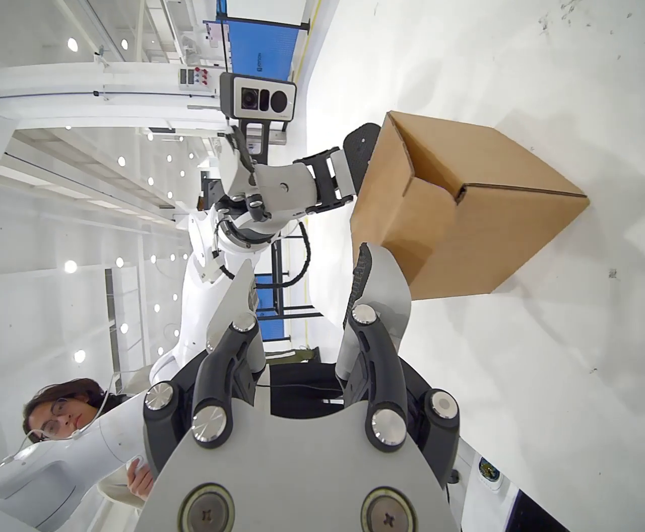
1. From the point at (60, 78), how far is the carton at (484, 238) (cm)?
453.6 cm
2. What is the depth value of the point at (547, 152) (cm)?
12.6 cm
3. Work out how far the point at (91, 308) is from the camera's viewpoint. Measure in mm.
3853 mm
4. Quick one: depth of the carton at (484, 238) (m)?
0.113 m
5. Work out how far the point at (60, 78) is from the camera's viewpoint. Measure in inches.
104.0 in
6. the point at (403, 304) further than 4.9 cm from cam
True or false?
True
